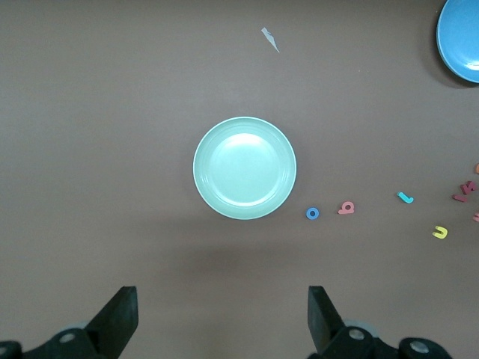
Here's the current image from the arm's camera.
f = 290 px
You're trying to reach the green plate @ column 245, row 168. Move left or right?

right

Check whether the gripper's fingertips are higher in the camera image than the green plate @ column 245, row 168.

no

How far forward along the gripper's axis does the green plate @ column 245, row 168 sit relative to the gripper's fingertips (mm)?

416

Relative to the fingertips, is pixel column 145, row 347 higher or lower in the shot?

lower

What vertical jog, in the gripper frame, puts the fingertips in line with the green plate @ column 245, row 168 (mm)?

up by 54

